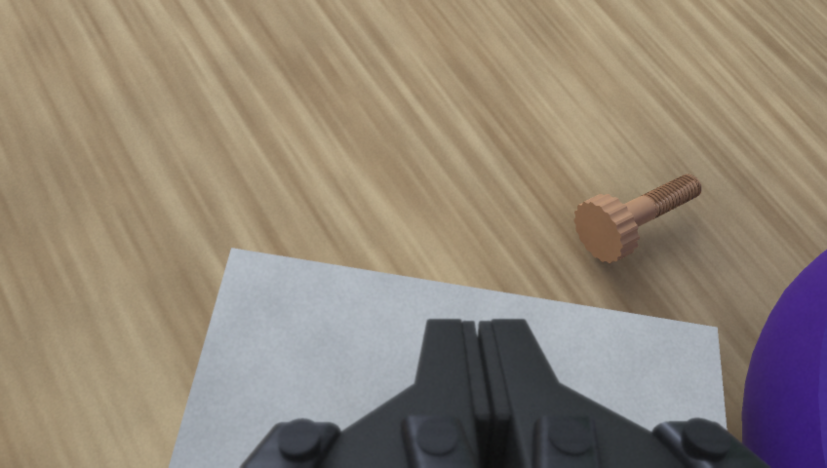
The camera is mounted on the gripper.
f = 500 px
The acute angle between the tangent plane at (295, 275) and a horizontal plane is 0 degrees.
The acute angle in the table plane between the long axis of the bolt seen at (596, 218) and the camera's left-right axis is 27 degrees.
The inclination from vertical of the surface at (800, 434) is 1 degree.
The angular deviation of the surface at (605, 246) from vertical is 0 degrees.
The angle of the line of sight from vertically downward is 22 degrees.
